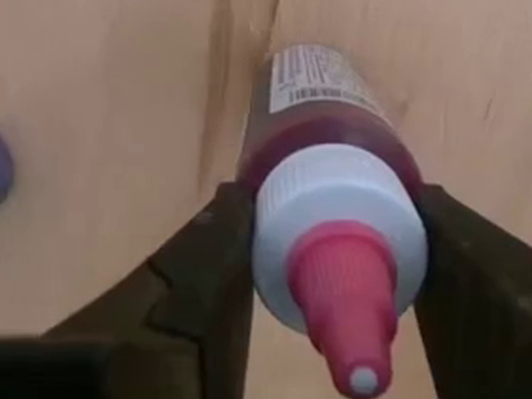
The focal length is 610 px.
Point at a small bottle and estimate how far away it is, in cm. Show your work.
Location: (328, 169)
Edges: (256, 227), (416, 215)
Size in pixels = sqrt((416 - 256)^2 + (227 - 215)^2) = 160 px
True size: about 2.3 cm
Distance = focal length * true size / size in pixels = 610 * 2.3 / 160 = 8.8 cm
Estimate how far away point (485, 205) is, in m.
0.20
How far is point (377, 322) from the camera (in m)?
0.07
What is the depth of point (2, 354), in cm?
3.7
